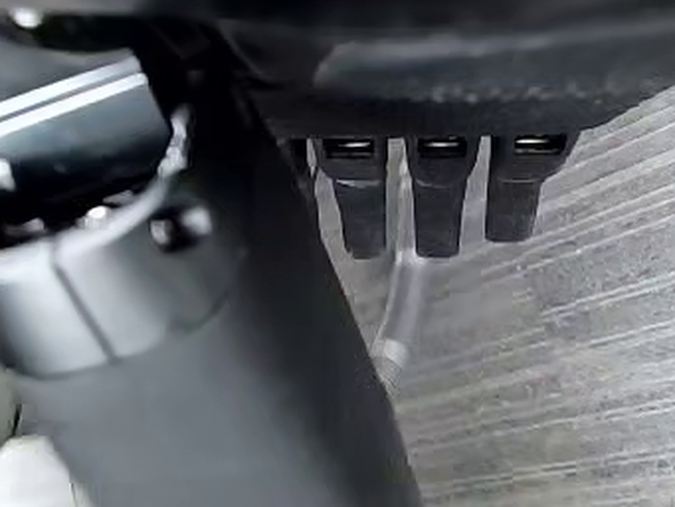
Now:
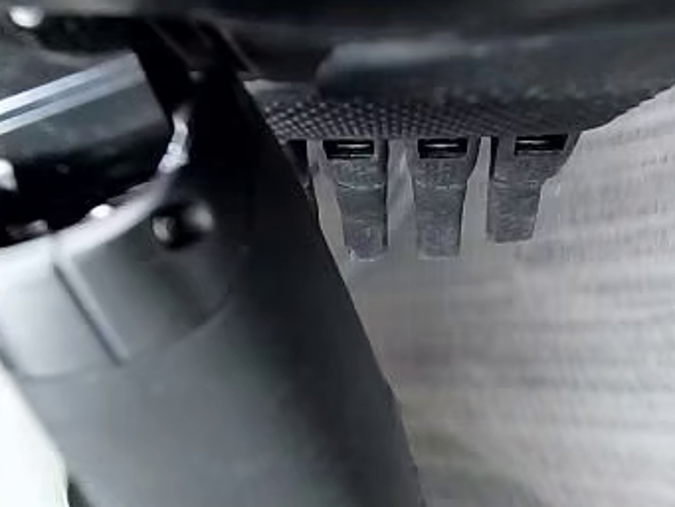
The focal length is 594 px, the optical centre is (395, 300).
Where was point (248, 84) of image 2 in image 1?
on the gripper
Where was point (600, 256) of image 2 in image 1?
[624, 339]
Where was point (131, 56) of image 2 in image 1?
on the gripper
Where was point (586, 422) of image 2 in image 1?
out of view
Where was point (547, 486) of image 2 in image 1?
out of view
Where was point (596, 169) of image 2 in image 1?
[589, 250]
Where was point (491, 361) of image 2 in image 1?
[537, 482]
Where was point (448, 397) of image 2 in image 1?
out of view
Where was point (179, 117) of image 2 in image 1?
on the gripper
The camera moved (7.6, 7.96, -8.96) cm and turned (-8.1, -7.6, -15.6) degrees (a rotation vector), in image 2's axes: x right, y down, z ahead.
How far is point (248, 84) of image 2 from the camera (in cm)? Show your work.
Same point in image 1: it moves with the camera, so can't triangulate
Depth ~ 6.7 cm
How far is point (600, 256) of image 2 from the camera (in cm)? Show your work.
Same point in image 1: (624, 339)
Lens distortion: small
Corrected for the turn = (624, 339) rotated by (8.1, 7.6, 15.6) degrees = (708, 330)
Disparity in x = 708 - 600 = 108 px
Pixels from centre = 708 - 395 = 313 px
Depth = (focal length * move right - pixels from centre * move ahead) / disparity = (594 * 7.6 - 313 * (-8.96)) / 108 = (4514.4 - (-2804.48)) / 108 = 7318.88 / 108 = 67.8 cm
